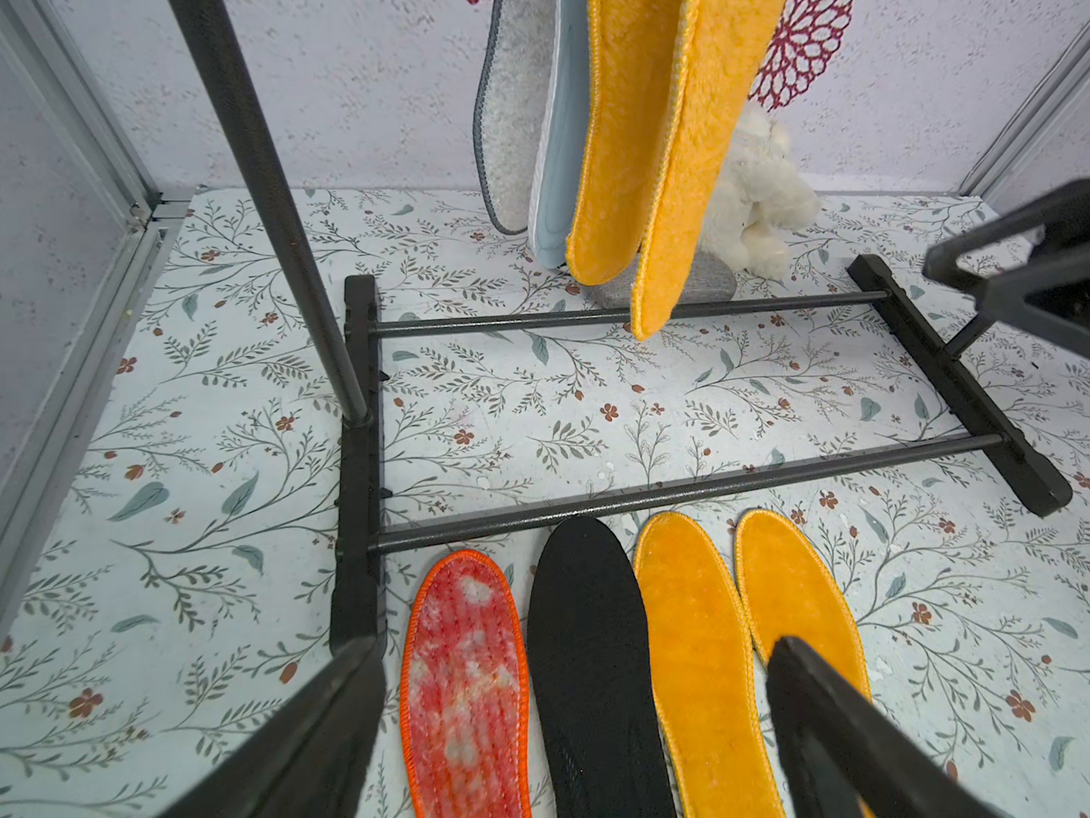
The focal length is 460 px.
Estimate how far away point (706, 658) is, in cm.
29.5
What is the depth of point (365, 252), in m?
0.477
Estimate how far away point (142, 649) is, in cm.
26.8
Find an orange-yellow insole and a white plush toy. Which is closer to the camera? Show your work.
Orange-yellow insole: pixel (695, 615), depth ≈ 30.9 cm
White plush toy: pixel (764, 198), depth ≈ 48.6 cm
Comparison: 30.9 < 48.6
Closer to the camera: orange-yellow insole
